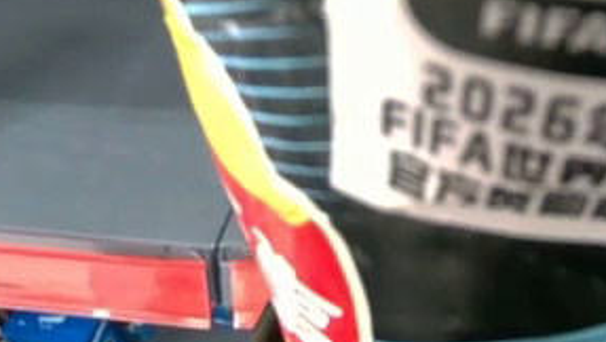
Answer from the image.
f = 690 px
The camera is separated from the surface at (74,243) by 44.4 cm.
From where the picture was taken, the surface at (226,229) is about 43.1 cm away.
The distance from the camera to the surface at (115,277) is 43.7 cm.
From the lens, the surface at (64,224) is about 45.7 cm away.
